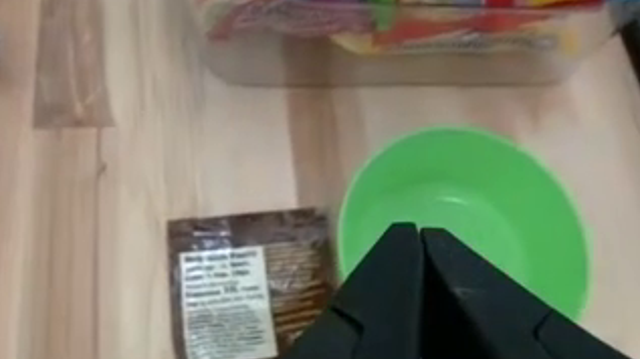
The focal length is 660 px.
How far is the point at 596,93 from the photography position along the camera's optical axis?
15.67 inches

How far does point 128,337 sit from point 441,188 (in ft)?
0.560

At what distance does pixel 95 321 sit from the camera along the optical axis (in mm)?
309

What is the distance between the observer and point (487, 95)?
387 mm

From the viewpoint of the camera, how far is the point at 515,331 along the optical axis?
2.69 inches

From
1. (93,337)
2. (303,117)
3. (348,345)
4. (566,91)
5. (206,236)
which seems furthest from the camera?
(566,91)

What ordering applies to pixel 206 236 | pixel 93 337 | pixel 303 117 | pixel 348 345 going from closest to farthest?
1. pixel 348 345
2. pixel 93 337
3. pixel 206 236
4. pixel 303 117

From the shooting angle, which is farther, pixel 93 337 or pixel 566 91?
pixel 566 91

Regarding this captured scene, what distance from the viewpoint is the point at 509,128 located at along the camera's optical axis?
1.248ft

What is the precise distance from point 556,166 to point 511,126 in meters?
0.035

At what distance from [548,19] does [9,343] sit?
30.0cm

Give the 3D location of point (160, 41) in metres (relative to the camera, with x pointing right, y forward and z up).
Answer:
(-0.090, 0.373, 0.079)

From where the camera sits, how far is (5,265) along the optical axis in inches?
12.40

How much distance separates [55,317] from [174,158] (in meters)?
0.094

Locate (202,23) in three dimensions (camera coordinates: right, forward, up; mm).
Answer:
(-58, 328, 78)

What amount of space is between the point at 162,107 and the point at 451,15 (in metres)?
0.160

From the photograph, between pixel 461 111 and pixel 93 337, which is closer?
pixel 93 337

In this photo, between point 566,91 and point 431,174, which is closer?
point 431,174

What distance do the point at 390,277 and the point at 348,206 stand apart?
218 mm

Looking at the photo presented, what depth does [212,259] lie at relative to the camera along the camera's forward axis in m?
0.327

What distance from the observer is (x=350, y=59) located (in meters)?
0.379

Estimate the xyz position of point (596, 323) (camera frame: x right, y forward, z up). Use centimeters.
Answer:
(14.5, 33.8, -7.5)

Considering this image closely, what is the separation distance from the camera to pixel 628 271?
0.352 meters
